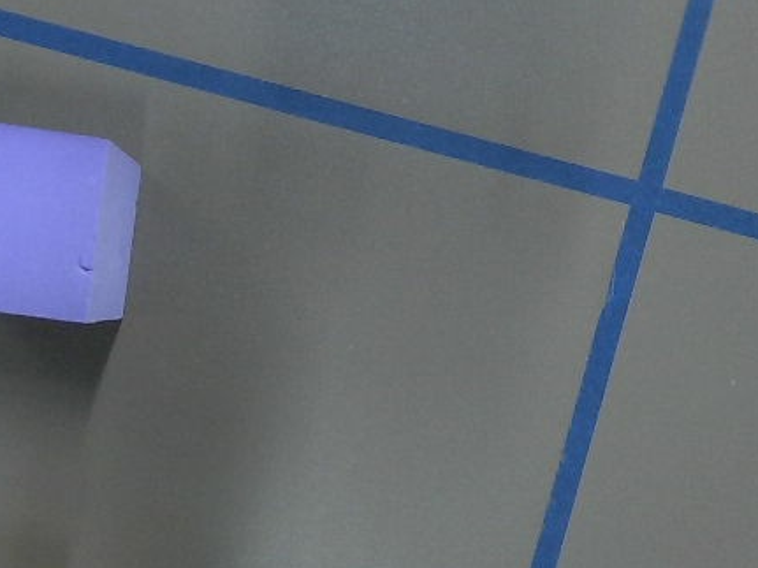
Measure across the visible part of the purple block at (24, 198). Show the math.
Actual span ≈ 6.0 cm
Endpoints: (10, 311), (34, 128)
Apparent span = √((34 - 10)² + (311 - 128)²) = 185 px
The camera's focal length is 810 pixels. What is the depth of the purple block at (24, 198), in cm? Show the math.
Depth = focal length · actual span / apparent span = 810 · 6.0 / 185 = 26.3 cm
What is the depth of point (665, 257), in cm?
32.5
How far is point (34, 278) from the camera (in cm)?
26.2
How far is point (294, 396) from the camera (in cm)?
32.4
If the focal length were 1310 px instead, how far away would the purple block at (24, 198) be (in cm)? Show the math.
Depth = focal length · actual span / apparent span = 1310 · 6.0 / 185 = 42.5 cm
